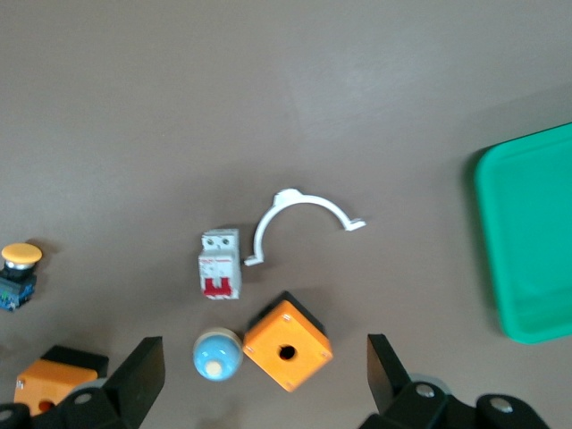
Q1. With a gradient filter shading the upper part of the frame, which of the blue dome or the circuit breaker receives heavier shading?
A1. The circuit breaker.

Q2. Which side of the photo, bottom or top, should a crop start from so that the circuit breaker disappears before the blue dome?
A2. Top.

